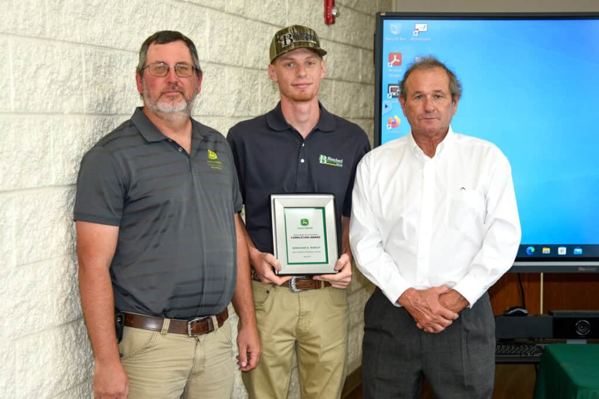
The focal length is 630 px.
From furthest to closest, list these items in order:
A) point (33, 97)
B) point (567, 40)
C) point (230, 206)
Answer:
point (567, 40), point (230, 206), point (33, 97)

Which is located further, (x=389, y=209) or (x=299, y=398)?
(x=299, y=398)

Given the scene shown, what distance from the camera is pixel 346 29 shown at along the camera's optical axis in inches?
146

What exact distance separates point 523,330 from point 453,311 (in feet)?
3.37

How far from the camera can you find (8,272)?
1595 millimetres

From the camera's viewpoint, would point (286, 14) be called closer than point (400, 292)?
No

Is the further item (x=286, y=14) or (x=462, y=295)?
(x=286, y=14)

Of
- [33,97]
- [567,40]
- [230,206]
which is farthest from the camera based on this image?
[567,40]

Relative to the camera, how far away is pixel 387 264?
2.13 metres

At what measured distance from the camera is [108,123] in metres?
1.93

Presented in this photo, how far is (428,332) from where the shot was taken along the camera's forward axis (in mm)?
2090

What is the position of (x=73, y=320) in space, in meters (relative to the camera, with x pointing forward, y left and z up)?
(1.82, 0.65, -0.35)

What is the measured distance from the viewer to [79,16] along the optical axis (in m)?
1.78

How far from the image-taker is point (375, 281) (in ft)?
6.97

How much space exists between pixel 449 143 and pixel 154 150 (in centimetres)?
99

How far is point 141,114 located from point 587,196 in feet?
6.68

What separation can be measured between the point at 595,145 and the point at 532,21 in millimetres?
623

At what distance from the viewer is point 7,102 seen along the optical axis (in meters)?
1.57

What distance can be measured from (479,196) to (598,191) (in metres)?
1.08

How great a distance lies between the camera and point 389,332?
2143 mm

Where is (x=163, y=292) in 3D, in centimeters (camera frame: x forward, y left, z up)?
(176, 38, -26)

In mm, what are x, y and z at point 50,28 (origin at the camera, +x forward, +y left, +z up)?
(1688, 663, 455)

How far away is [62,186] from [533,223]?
2.04 m
